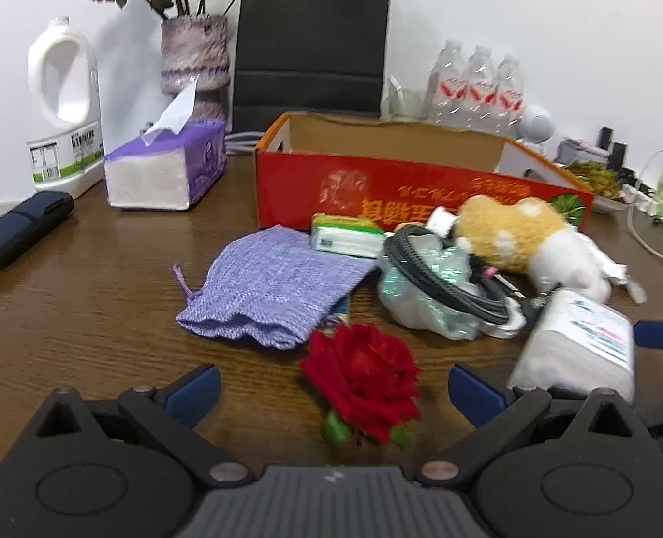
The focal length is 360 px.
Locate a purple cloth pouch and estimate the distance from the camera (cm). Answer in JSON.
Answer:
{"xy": [270, 287], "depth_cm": 19.7}

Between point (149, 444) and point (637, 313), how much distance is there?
1.211ft

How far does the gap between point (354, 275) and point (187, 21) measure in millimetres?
569

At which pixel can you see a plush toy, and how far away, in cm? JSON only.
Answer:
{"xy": [520, 239], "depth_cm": 25.0}

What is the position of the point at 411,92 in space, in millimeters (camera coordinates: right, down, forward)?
(159, -355, 653)

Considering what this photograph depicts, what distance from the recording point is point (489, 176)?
0.283 m

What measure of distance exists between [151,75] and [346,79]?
440mm

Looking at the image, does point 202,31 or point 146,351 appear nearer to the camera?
point 146,351

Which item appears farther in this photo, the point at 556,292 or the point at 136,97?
the point at 136,97

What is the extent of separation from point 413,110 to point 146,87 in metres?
0.576

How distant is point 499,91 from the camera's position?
60.1cm

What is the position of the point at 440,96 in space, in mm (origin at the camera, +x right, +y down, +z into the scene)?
(209, -334, 619)

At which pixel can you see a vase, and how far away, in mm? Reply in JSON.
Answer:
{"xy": [195, 58], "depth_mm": 520}

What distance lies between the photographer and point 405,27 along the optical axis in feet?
1.930

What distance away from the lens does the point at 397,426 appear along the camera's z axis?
156mm

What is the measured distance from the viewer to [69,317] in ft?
0.664

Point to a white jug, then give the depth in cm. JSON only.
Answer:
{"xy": [64, 108], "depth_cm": 34.2}

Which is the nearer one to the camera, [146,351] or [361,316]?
[146,351]

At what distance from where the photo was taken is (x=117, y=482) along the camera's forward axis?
4.8cm

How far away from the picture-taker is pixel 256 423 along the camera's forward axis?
0.156 m

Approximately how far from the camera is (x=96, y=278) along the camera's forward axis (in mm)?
243

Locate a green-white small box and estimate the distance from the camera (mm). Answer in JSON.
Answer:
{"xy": [346, 236], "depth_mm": 243}

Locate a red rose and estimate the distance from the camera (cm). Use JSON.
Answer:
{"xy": [365, 379], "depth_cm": 14.7}
